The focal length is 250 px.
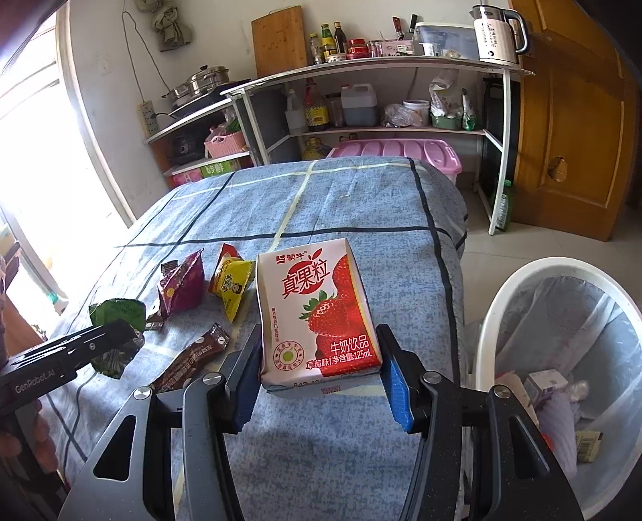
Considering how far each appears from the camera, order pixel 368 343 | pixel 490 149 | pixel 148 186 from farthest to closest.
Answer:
pixel 148 186
pixel 490 149
pixel 368 343

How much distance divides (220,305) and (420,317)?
16.2 cm

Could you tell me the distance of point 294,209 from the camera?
0.30 m

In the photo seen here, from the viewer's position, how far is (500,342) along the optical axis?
0.654 ft

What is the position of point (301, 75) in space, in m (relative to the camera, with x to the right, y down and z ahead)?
(-0.071, -0.779, 0.765)

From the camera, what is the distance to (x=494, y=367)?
11.6 cm

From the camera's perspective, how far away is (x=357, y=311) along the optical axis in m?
0.10

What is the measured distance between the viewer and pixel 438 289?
166 mm

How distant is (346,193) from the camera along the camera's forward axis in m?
0.30

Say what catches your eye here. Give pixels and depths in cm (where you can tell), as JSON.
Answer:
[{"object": "pink lidded box", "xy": [395, 151]}, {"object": "wooden door", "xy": [582, 120]}, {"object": "strawberry milk carton", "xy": [317, 313], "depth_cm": 10.6}, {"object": "white lined trash bin", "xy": [570, 357]}]

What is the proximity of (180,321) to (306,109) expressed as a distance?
1.16 metres

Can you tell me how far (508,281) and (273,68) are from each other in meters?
1.39

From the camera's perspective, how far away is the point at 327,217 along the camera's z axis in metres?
0.27

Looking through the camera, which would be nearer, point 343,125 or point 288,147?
point 343,125

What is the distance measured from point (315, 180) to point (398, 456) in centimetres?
34.3

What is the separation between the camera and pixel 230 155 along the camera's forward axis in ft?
3.26

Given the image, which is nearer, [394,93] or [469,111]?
[469,111]

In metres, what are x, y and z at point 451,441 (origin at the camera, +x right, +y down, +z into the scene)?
(0.035, 0.045, 0.046)
